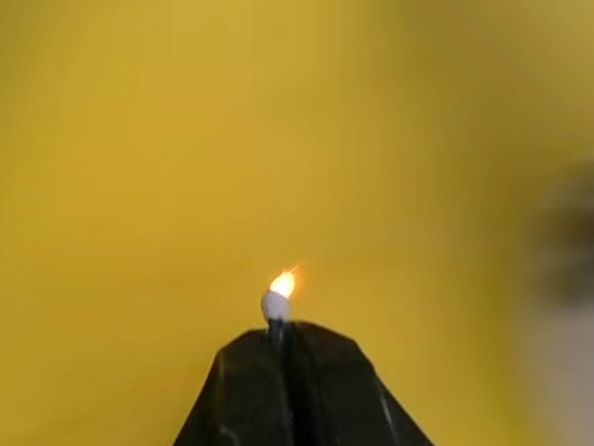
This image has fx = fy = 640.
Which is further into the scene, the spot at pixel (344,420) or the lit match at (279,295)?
The lit match at (279,295)
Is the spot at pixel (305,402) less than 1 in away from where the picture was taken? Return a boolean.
False
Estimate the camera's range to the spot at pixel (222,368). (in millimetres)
79 mm
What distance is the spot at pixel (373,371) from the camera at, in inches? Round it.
3 in
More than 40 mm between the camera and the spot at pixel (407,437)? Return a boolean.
True
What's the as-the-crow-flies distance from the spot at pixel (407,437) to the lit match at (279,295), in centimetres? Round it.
5 cm
